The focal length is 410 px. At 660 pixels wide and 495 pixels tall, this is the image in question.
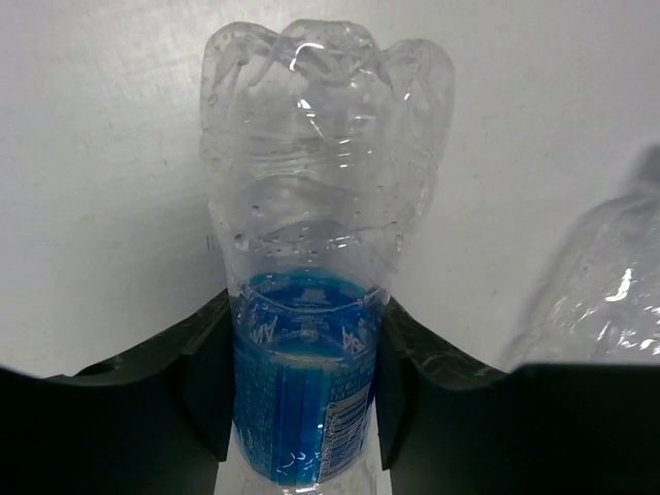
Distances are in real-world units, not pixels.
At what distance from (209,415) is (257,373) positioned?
2.0cm

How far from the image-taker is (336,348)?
0.368 feet

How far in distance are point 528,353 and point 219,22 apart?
0.220 metres

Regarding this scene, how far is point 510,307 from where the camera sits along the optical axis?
8.35 inches

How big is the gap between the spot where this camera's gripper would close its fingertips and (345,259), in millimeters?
29

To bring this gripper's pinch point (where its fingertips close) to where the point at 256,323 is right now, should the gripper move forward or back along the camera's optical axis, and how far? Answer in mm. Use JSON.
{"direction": "back", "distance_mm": 34}

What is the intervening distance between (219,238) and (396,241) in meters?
0.080

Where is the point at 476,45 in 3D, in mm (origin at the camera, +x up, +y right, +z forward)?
(88, 66, 171)

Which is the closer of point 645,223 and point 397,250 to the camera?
point 397,250

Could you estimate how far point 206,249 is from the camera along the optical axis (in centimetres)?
17.2

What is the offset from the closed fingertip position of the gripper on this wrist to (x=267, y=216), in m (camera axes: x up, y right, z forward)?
(0.031, -0.017, 0.014)

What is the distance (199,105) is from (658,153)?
0.734ft

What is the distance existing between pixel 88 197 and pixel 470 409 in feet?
0.525

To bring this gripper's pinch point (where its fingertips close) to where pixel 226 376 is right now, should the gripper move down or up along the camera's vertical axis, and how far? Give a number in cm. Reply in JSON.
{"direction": "down", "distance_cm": 1.8}

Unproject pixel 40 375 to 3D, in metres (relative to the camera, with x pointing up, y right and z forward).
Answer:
(-0.054, -0.122, 0.173)

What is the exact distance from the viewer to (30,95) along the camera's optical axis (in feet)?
0.473

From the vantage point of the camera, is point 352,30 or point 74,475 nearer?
point 74,475

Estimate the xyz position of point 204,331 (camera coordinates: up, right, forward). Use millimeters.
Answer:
(-20, -29, 99)

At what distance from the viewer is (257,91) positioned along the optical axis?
15.8cm

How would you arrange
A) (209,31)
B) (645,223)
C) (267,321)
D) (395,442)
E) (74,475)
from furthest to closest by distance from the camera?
1. (645,223)
2. (209,31)
3. (267,321)
4. (395,442)
5. (74,475)

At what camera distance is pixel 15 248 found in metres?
0.157

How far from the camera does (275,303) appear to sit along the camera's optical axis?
0.375 feet

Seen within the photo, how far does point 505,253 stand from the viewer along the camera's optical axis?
202mm

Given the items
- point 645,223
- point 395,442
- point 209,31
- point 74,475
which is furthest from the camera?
point 645,223

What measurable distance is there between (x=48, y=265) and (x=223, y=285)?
0.069m

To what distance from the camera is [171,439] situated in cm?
7.3

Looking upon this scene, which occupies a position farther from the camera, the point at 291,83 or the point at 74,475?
the point at 291,83
